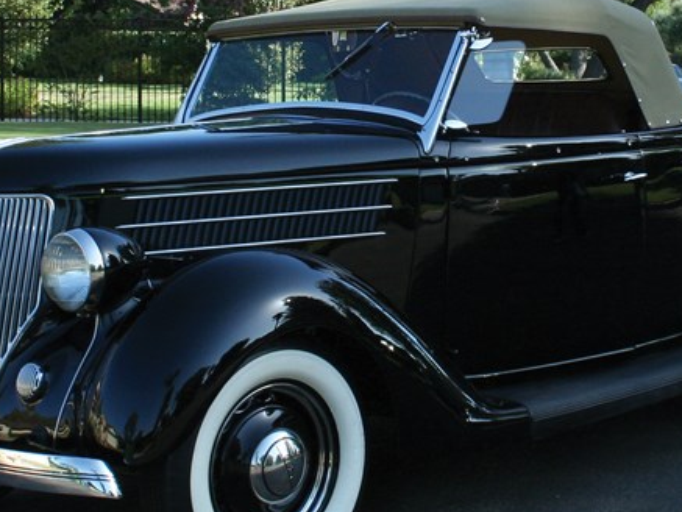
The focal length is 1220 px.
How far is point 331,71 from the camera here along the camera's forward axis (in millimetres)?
4555

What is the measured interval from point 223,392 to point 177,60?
22236 millimetres

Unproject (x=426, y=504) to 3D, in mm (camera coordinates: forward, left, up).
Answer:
(4264, -300, -870)

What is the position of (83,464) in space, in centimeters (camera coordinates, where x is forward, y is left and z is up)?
(313, 66, -54)

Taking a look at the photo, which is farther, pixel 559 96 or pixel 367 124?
pixel 559 96

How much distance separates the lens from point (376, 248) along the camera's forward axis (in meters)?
4.02

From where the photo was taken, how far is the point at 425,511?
13.8ft

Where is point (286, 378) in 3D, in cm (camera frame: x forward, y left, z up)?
(349, 16, -35)

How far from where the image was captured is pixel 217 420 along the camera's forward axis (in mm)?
3313

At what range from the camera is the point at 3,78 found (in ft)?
80.5

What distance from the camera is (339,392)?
3610 millimetres

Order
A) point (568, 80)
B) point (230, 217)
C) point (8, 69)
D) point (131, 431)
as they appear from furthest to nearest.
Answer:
point (8, 69) > point (568, 80) > point (230, 217) > point (131, 431)

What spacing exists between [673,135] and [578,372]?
1139 millimetres

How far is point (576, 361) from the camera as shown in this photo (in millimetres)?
4633

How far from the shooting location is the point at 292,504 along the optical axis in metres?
3.57

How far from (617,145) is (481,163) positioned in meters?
0.77

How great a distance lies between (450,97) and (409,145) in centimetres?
30

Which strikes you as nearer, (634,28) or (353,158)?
(353,158)

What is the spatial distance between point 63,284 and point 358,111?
1.42 metres

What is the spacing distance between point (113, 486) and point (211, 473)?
1.10ft

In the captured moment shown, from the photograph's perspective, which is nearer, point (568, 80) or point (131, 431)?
point (131, 431)

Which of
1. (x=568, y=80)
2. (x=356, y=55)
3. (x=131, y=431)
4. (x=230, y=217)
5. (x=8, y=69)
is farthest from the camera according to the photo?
(x=8, y=69)

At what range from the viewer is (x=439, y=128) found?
420cm
